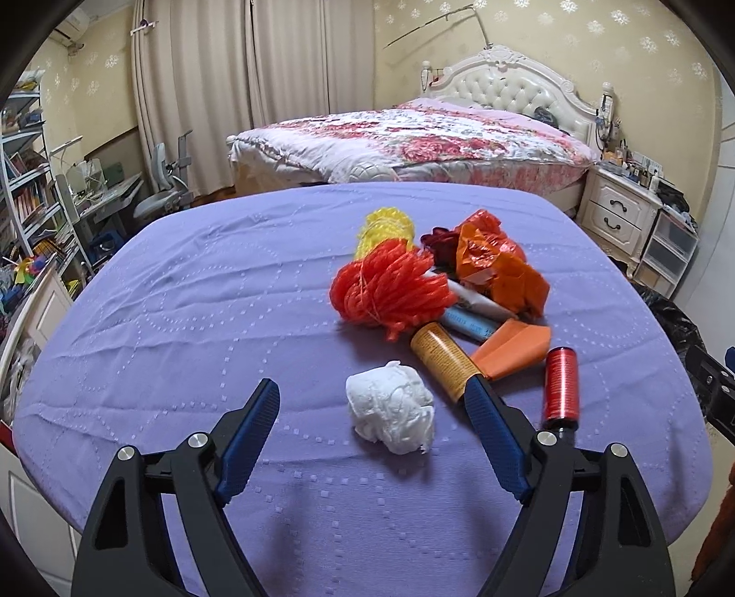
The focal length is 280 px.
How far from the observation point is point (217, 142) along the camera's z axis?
6.525ft

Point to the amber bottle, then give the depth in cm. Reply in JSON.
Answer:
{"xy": [443, 361], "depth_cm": 15.3}

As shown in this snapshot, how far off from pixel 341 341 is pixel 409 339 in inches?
1.82

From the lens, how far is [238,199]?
1.399 feet

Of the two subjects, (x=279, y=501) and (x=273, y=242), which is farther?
(x=273, y=242)

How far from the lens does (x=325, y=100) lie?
2304 millimetres

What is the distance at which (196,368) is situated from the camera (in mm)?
174

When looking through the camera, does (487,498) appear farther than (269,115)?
No

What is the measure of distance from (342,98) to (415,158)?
2642mm

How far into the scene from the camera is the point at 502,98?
1.641 meters

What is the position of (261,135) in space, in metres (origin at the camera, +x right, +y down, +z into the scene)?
(-0.498, -0.782, 1.026)

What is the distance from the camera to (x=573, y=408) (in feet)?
0.396

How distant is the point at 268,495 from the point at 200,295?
0.196 m

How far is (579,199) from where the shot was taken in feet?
4.514

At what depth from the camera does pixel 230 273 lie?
0.257m

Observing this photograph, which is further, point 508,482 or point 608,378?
point 608,378

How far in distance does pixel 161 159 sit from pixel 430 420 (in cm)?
223.2

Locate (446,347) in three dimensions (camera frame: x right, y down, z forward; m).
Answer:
(0.043, 0.023, 0.157)
